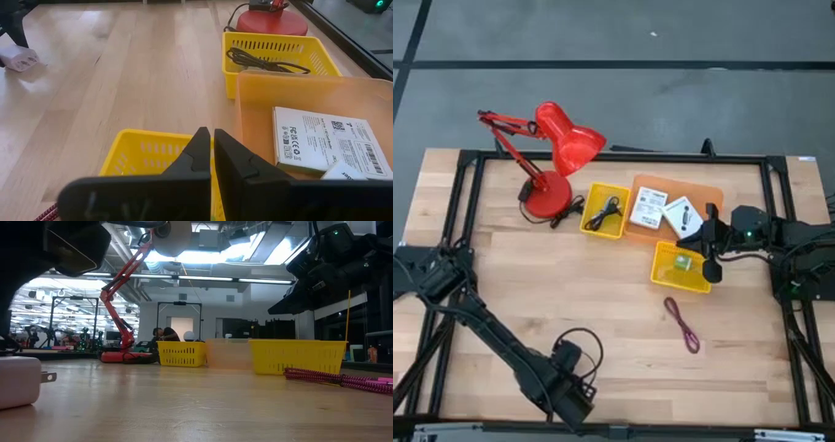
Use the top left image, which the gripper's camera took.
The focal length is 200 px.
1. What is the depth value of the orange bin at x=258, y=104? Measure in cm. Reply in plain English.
Along the camera's viewing axis, the orange bin at x=258, y=104 is 28.4 centimetres out.
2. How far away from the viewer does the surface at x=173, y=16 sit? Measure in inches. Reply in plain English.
From the lens, the surface at x=173, y=16 is about 19.7 inches away.
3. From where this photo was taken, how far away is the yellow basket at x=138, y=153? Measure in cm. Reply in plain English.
Along the camera's viewing axis, the yellow basket at x=138, y=153 is 20.4 centimetres out.
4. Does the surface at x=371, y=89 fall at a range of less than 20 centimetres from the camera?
No.
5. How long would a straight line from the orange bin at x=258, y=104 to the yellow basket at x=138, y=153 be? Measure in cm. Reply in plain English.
From the orange bin at x=258, y=104 to the yellow basket at x=138, y=153 it is 17.6 centimetres.
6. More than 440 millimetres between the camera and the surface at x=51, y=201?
No.
